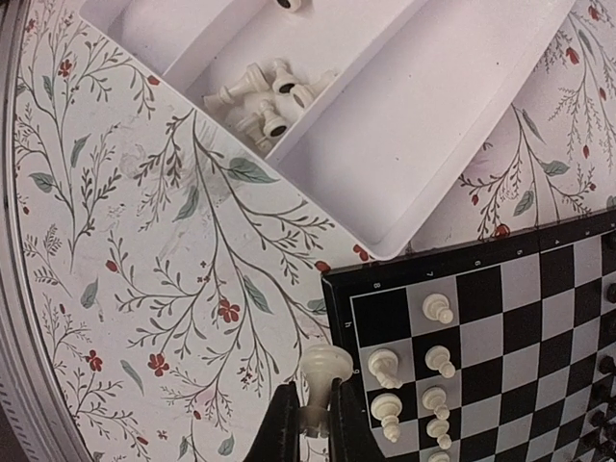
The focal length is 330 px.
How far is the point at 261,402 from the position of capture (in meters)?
0.206

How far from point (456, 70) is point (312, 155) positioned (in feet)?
0.368

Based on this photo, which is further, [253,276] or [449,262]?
[253,276]

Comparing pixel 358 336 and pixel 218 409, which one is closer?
pixel 358 336

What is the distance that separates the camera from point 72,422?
0.707 ft

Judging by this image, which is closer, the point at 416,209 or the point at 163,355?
the point at 416,209

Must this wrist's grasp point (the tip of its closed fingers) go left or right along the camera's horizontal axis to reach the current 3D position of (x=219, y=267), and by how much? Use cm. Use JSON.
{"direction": "left", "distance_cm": 5.7}

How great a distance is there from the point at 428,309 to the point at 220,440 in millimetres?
182

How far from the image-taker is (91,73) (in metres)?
0.193

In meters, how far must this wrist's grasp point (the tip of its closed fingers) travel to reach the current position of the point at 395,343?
0.103

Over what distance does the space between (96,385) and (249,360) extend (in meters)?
0.142

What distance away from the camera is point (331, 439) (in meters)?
0.063

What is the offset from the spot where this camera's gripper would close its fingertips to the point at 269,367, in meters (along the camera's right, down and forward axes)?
(-0.028, 0.039, 0.110)

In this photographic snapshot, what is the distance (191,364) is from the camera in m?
0.205

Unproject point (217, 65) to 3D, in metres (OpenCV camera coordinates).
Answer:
(-0.059, -0.104, 0.188)

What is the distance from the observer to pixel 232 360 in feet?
0.669

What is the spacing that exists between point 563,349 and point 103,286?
1.112ft

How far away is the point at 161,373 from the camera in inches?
8.14

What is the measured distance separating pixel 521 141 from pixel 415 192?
0.294 ft

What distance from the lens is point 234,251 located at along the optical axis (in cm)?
19.8

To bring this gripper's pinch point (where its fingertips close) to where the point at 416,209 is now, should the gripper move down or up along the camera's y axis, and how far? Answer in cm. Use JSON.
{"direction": "up", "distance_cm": 6.3}

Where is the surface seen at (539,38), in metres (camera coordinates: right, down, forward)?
(0.170, -0.140, 0.173)

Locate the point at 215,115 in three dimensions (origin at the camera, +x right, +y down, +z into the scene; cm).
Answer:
(-5.8, -7.0, 18.8)

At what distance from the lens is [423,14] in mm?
181

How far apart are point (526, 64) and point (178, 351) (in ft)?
1.023
